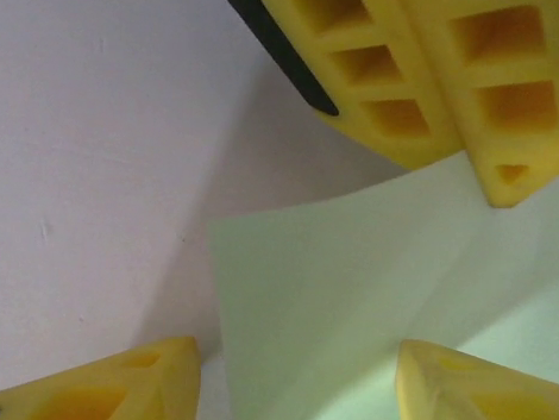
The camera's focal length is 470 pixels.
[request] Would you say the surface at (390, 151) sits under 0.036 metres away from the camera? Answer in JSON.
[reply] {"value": false}
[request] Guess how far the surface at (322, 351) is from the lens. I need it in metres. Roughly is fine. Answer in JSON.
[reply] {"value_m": 0.10}
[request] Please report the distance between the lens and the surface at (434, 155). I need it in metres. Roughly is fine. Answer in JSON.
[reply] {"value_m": 0.08}
